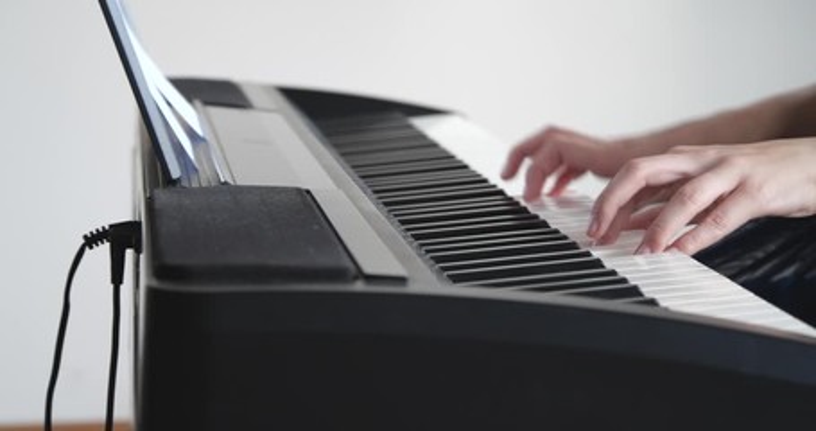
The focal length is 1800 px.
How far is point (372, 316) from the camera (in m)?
0.88
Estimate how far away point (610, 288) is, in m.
1.03
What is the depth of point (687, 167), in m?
1.15
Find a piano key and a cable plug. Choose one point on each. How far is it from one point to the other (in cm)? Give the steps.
Piano key: pixel (512, 261), depth: about 108.6 cm
Cable plug: pixel (121, 245), depth: about 108.8 cm
Difference across the image: about 23.6 cm
Depth difference = 108.8 - 108.6 = 0.2 cm
Total distance = sqrt(difference across the image^2 + depth difference^2) = sqrt(23.6^2 + 0.2^2) = 23.6 cm
